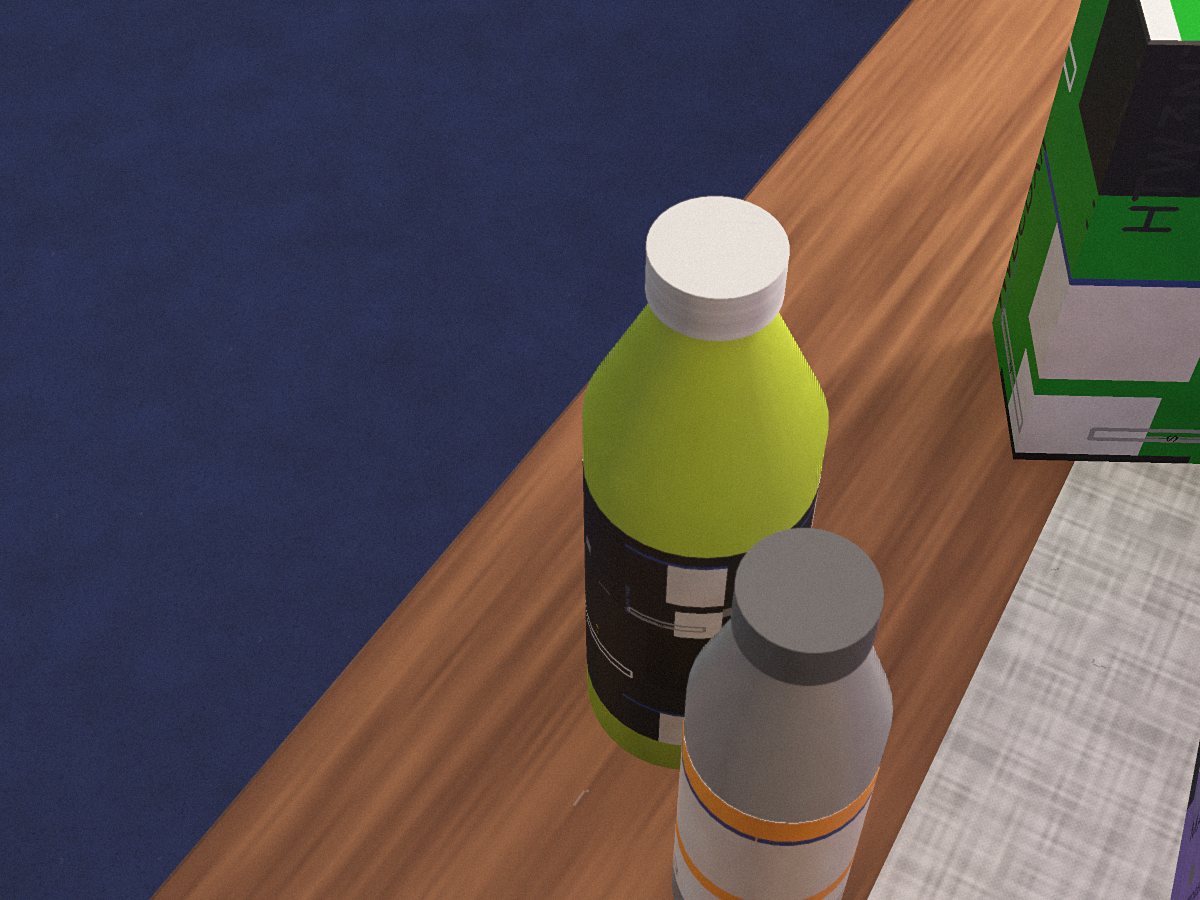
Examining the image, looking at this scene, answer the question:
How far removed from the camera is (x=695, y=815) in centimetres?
38.6

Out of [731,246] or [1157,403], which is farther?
[1157,403]

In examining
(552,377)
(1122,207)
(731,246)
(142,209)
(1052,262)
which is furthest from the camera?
(142,209)

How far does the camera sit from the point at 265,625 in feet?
4.25

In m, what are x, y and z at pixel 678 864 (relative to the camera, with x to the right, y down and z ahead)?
(0.020, 0.107, 0.422)

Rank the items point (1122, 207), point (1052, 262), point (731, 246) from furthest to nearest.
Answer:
point (1052, 262), point (1122, 207), point (731, 246)

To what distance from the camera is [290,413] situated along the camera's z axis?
1.43m

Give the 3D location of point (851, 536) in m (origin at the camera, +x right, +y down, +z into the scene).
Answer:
(0.080, 0.027, 0.518)

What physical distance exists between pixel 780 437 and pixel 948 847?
0.502 feet

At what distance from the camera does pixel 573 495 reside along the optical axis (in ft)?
1.73

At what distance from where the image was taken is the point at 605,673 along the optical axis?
44.9cm

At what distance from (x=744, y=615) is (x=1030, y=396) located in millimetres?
219

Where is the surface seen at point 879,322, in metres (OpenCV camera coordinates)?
(0.098, -0.045, 0.573)

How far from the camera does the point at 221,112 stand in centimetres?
167.1

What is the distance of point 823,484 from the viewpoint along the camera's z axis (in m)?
0.53

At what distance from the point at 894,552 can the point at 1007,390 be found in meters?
0.07

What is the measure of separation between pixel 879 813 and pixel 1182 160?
0.20m

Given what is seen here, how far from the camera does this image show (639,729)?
456mm

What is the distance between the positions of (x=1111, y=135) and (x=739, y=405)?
14.7 cm

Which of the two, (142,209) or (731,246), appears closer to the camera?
(731,246)

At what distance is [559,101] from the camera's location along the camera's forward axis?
5.511ft

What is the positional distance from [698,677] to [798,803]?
0.04 meters

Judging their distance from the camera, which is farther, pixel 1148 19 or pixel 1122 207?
pixel 1122 207
